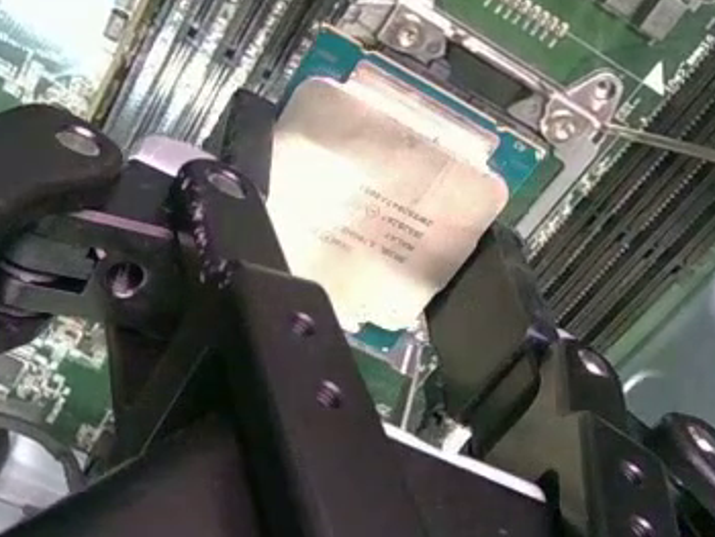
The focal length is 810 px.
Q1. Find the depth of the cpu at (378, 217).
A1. About 14.4 cm from the camera.

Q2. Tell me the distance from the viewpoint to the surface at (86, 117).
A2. I'd estimate 20.8 cm.

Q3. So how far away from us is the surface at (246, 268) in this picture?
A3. That's 9.0 cm.

